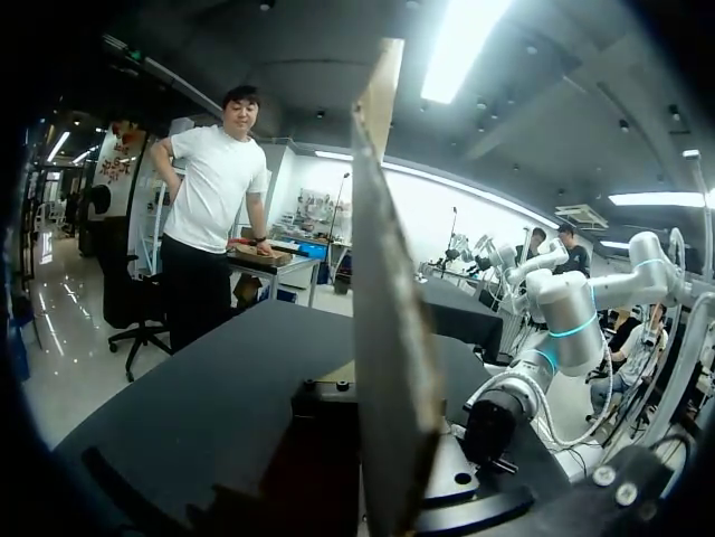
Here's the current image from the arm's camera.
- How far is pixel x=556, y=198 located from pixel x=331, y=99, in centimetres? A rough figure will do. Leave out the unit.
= 543
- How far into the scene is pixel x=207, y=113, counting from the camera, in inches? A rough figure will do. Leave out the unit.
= 95
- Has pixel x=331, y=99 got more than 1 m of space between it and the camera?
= yep
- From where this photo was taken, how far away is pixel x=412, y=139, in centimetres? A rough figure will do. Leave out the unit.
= 408
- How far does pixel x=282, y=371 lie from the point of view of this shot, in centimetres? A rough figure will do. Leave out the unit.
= 39
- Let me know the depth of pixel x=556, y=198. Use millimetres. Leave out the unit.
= 4129
